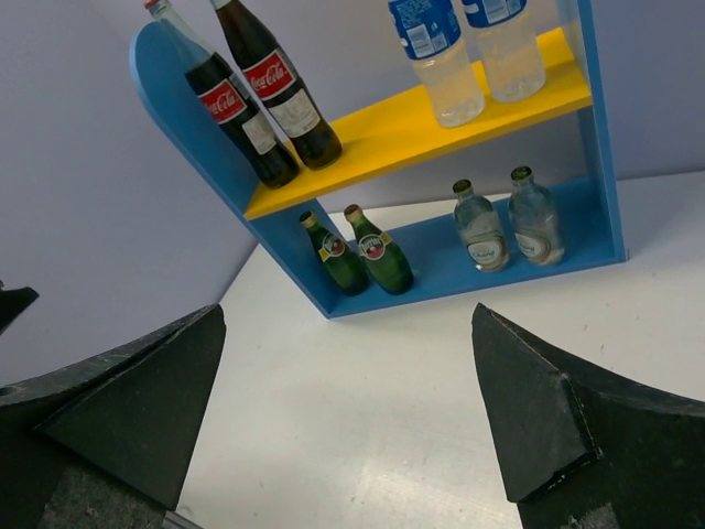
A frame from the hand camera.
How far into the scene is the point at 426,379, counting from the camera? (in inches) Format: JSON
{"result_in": 25.1}

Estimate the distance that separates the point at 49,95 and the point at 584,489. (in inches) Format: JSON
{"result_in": 39.2}

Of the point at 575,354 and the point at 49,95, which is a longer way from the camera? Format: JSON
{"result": "point at 49,95"}

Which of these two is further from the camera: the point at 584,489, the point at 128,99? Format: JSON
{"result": "point at 128,99"}

